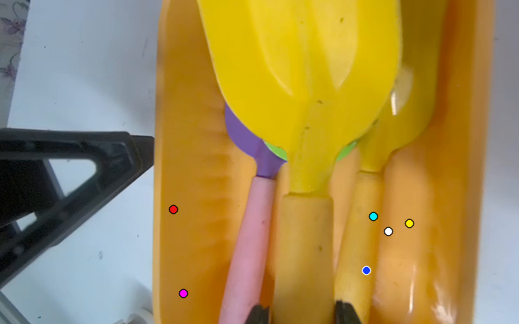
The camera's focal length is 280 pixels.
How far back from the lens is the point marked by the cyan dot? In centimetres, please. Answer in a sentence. Measured from the camera, the point marked by the cyan dot is 16.4 centimetres away.
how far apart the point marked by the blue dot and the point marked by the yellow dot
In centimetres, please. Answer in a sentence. The estimated distance from the point marked by the yellow dot to the point marked by the blue dot is 3.7 centimetres.
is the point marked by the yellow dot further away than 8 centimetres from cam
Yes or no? yes
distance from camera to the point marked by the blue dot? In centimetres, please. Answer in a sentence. The camera is separated from the point marked by the blue dot by 16.1 centimetres.
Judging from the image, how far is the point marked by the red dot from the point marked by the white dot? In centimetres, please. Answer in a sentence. The direct distance between the point marked by the red dot and the point marked by the white dot works out to 13.5 centimetres.
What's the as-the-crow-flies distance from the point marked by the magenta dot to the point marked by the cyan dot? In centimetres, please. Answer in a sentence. The real-world distance between the point marked by the magenta dot and the point marked by the cyan dot is approximately 12.9 centimetres.
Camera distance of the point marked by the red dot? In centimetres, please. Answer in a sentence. The estimated depth of the point marked by the red dot from the camera is 17.9 centimetres.
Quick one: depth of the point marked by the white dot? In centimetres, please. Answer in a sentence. The depth of the point marked by the white dot is 16.5 centimetres.
